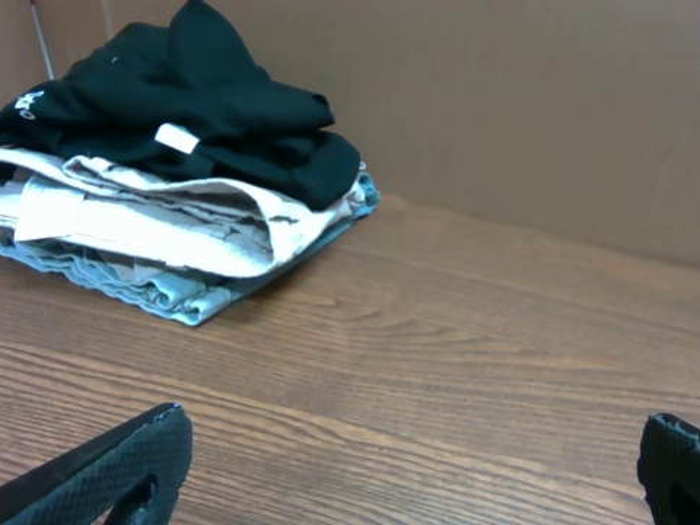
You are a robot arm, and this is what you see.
wrist view, fingers at the black garment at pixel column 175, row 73, up or down?
=> up
Determine the axial distance between the fingertips and the black garment. I need it in cm.
=> around 33.1 cm
The black garment: left or right of the hand?
=> left
